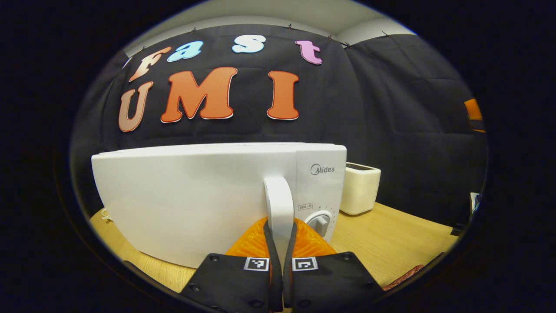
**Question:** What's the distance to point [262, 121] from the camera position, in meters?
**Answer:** 0.661 m.

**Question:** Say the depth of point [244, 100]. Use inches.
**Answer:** Somewhere near 24.2 in.

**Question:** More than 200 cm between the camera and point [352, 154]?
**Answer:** no

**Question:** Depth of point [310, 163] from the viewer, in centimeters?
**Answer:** About 14.3 cm from the camera.

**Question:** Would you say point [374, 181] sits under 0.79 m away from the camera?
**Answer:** yes

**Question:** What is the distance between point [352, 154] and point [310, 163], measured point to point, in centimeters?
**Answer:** 79.1 cm

